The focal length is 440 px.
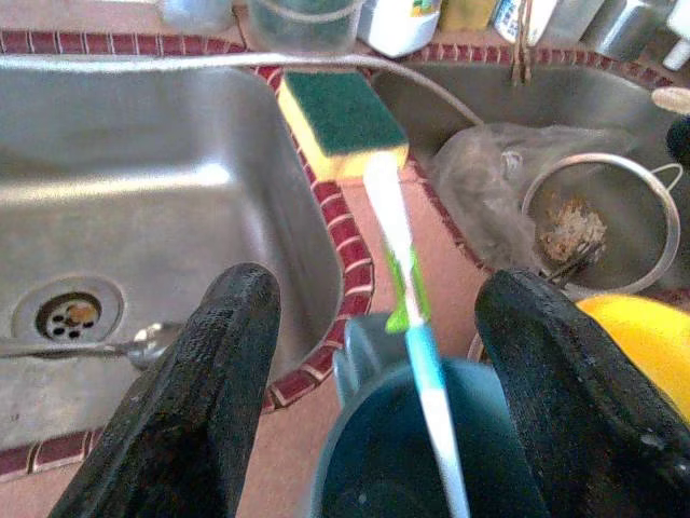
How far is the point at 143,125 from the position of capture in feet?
1.322

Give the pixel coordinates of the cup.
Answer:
[421, 452]

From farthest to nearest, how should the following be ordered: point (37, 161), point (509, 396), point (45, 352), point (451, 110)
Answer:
point (451, 110) > point (37, 161) > point (45, 352) > point (509, 396)

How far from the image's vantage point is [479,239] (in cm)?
48.7

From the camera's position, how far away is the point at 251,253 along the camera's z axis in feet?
1.415

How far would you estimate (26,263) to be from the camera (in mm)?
390

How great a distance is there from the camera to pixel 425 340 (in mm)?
120

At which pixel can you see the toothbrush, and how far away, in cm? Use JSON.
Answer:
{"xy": [415, 336], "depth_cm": 11.9}

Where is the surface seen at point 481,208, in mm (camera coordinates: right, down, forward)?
(149, -54, 489)

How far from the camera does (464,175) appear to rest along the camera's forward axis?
1.576 feet

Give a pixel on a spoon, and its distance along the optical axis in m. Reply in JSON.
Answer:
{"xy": [140, 344], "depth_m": 0.355}

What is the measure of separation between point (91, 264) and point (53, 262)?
0.032 m

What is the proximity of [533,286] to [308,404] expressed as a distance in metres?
0.143

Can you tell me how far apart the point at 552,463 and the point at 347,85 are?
1.025ft

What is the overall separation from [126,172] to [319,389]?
34.2cm

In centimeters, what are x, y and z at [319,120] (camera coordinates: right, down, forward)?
(-2.1, -9.6, 30.3)

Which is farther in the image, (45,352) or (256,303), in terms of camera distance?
(45,352)

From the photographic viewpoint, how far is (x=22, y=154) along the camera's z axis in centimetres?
39.1

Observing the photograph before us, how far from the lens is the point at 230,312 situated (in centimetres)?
7.9

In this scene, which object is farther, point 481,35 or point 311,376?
point 481,35
